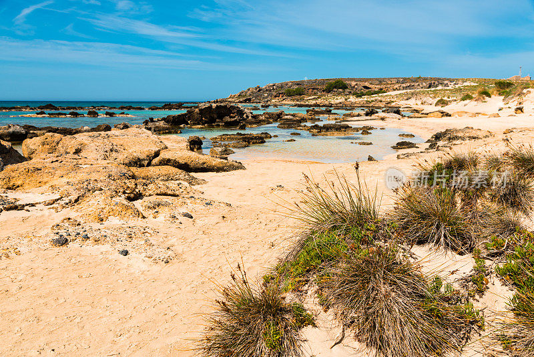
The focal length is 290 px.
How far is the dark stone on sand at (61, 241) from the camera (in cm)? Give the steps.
Edges: (52, 243), (67, 238)
Real span ≈ 25.3 cm
Span in pixels = √((67 − 52)² + (243 − 238)²) = 16 px
Distance from the camera = focal length × real span ÷ span in pixels = 290 × 25.3 ÷ 16 = 458.6 cm
